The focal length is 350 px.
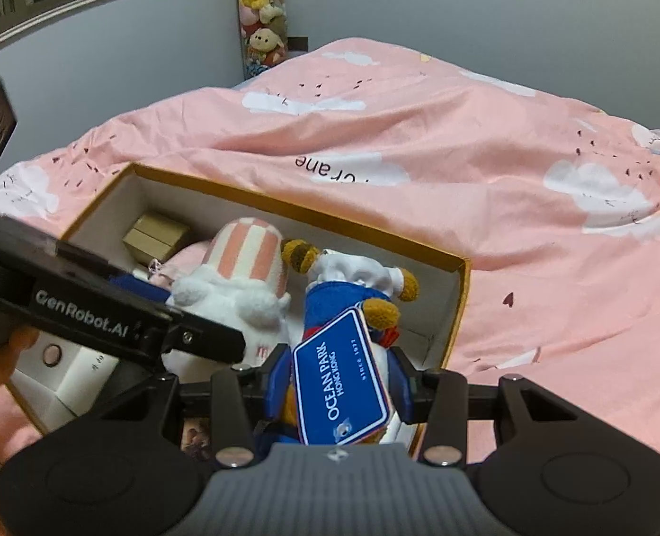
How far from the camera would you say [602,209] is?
364mm

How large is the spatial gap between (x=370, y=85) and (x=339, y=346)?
582 mm

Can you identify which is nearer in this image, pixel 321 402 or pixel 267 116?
pixel 321 402

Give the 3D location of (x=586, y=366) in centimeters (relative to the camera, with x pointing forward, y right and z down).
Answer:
(19.5, 18.1, 7.0)

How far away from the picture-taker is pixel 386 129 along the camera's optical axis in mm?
446

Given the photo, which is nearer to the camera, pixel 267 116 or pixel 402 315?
pixel 402 315

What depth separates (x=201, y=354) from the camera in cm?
14.9

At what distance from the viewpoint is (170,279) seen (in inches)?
10.47

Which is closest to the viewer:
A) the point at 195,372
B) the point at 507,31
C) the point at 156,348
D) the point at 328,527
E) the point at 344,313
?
the point at 328,527

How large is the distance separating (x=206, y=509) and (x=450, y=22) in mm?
1869

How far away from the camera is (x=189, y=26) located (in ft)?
4.396

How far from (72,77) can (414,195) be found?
1.401 metres

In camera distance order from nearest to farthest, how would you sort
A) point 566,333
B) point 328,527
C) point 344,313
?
point 328,527 → point 344,313 → point 566,333

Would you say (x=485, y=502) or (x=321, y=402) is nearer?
(x=485, y=502)

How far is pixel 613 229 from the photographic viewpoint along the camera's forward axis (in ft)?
1.168

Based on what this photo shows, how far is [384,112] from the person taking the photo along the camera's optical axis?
1.454 feet

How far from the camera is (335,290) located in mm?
158

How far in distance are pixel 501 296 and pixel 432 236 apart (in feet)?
0.285

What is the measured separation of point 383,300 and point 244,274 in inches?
3.27

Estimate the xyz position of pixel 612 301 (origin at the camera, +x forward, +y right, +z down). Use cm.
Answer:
(28.6, 29.8, 3.5)

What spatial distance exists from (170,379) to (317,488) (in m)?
0.058

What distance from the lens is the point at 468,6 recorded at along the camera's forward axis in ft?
4.045

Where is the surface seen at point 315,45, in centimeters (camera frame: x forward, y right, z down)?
(172.5, -9.3, -125.6)
